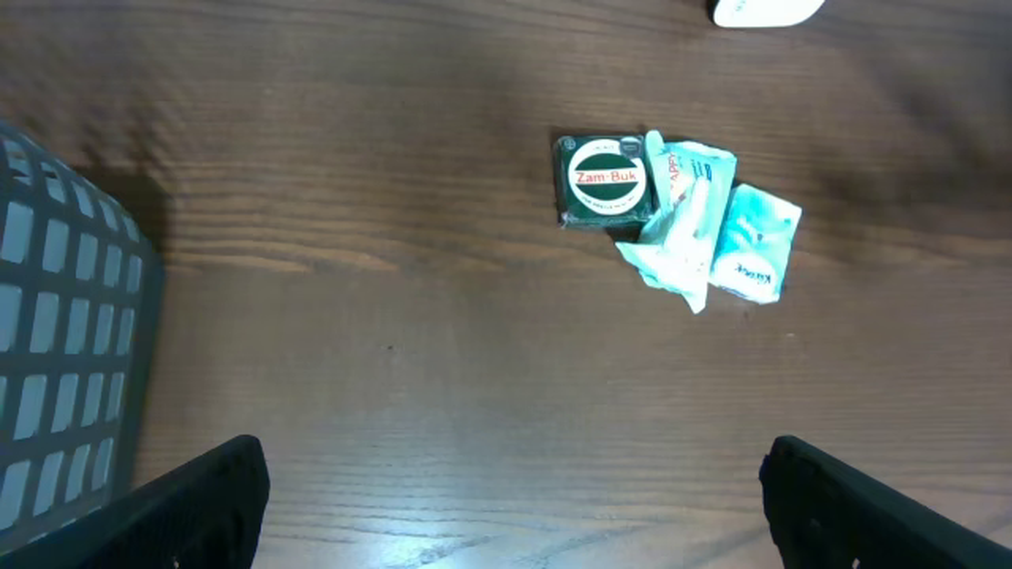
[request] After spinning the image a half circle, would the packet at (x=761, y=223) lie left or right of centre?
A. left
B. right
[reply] A.
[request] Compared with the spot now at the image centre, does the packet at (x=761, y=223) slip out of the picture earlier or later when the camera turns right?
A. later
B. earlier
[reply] A.
